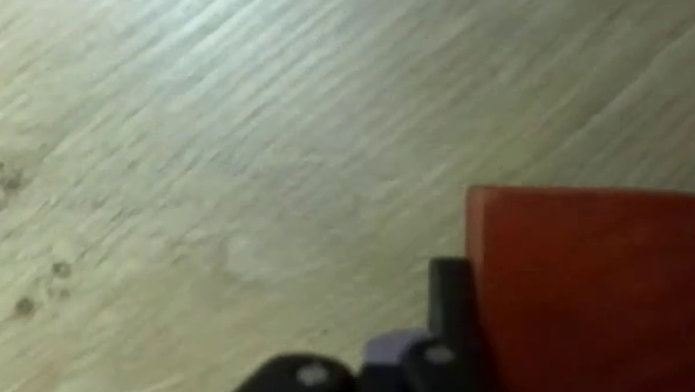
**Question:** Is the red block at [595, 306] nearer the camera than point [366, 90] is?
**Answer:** Yes

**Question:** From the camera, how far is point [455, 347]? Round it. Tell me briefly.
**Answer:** From the lens, point [455, 347] is about 13 centimetres away.

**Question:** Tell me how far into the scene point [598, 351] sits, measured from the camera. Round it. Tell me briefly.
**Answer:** The range from the camera to point [598, 351] is 14 centimetres.

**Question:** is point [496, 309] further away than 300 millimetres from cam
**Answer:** No

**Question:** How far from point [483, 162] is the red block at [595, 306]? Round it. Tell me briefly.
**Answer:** The distance of the red block at [595, 306] from point [483, 162] is about 6 centimetres.

